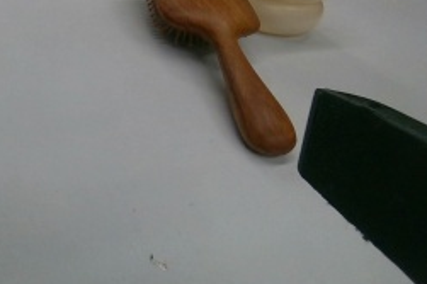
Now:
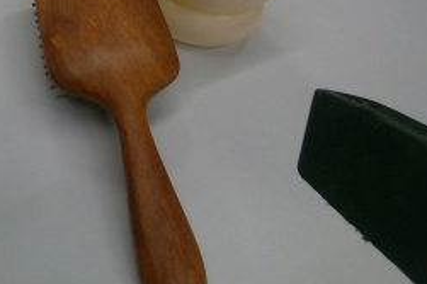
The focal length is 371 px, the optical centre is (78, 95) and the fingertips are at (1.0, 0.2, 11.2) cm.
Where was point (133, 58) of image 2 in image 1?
[227, 7]
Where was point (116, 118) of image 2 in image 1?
[214, 41]
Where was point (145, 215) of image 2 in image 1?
[244, 89]
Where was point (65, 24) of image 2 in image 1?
out of view
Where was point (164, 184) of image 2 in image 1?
[255, 75]
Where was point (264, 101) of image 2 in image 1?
[329, 70]
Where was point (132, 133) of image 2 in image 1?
[228, 47]
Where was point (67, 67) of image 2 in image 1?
[177, 8]
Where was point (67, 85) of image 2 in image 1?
[177, 19]
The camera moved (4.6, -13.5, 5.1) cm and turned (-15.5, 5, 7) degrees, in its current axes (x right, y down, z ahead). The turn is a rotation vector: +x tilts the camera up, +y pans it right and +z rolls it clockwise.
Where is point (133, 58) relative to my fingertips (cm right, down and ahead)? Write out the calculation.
In image 1: (227, 7)
Lens distortion: small
With the camera's turn undone = (227, 7) rotated by (15.5, -5, -7) degrees = (186, -122)
Parallax in y = -122 - 58 = -180 px
Pixels from centre = -122 - 95 = -217 px
Depth = (focal length * move down - pixels from centre * move ahead) / parallax = (371 * (-13.5) - (-217) * 5.1) / (-180) = (-5008.5 - (-1106.7)) / (-180) = -3901.8 / (-180) = 21.7 cm
Right of the camera = (x - centre x) * depth / focal length = (133 - 78) * 21.7 / 371 = 3.2 cm
Down from the camera = (y - centre y) * depth / focal length = (58 - 95) * 21.7 / 371 = -2.2 cm
Offset = (right, down, depth) - fingertips = (3.2, -2.2, 21.7) - (1.0, 0.2, 11.2) = (2.2, -2.4, 10.5) cm
Would closing now pinch that exact spot? no
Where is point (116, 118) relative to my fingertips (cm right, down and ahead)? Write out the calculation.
In image 1: (214, 41)
Lens distortion: small
With the camera's turn undone = (214, 41) rotated by (15.5, -5, -7) degrees = (174, -81)
Parallax in y = -81 - 118 = -199 px
Pixels from centre = -81 - 95 = -176 px
Depth = (focal length * move down - pixels from centre * move ahead) / parallax = (371 * (-13.5) - (-176) * 5.1) / (-199) = (-5008.5 - (-897.6)) / (-199) = -4110.9 / (-199) = 20.7 cm
Right of the camera = (x - centre x) * depth / focal length = (116 - 78) * 20.7 / 371 = 2.1 cm
Down from the camera = (y - centre y) * depth / focal length = (118 - 95) * 20.7 / 371 = 1.3 cm
Offset = (right, down, depth) - fingertips = (2.1, 1.3, 20.7) - (1.0, 0.2, 11.2) = (1.1, 1.1, 9.5) cm
Would closing now pinch that exact spot? no
